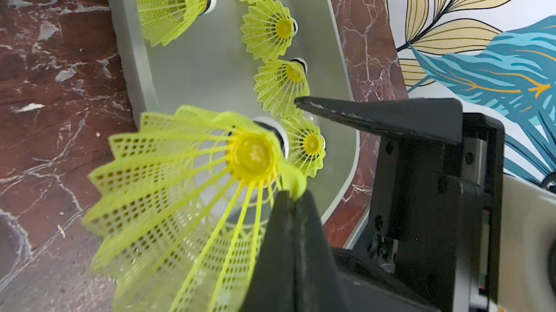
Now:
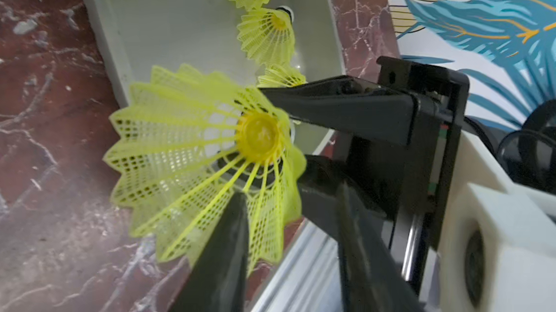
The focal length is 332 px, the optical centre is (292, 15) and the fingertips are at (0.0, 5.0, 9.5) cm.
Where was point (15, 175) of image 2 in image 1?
[43, 220]
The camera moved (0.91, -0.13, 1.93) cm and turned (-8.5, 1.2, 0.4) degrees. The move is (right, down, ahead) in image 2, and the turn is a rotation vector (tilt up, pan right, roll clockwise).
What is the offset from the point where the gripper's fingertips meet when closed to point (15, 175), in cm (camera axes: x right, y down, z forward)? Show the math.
Same point in image 1: (43, 220)
Lens distortion: small
Corrected for the turn = (43, 220) rotated by (8.5, -1.2, -0.4) degrees = (53, 161)
Parallax in x = 53 - 15 = 38 px
Pixels from centre = 53 - 292 = -239 px
Depth = (focal length * move right - pixels from centre * move ahead) / parallax = (332 * 0.91 - (-239) * 1.93) / 38 = (302.12 - (-461.27)) / 38 = 763.39 / 38 = 20.1 cm
Right of the camera ≈ -16.9 cm
Down from the camera ≈ 9.1 cm
Offset = (right, down, depth) - fingertips = (-16.9, 9.1, 20.1) - (0.0, 5.0, 9.5) = (-16.9, 4.1, 10.6) cm
Between the fingers? no
